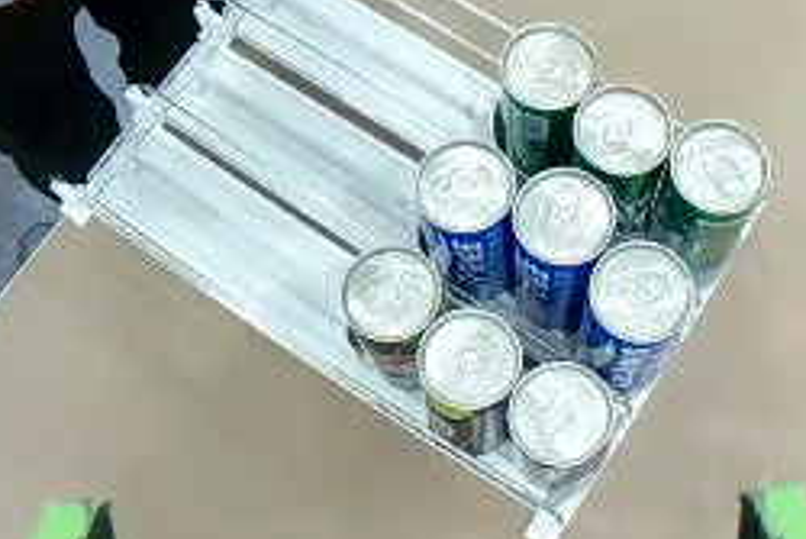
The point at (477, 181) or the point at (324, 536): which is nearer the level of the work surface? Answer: The point at (324, 536)
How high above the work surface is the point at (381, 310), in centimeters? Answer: 12 centimeters
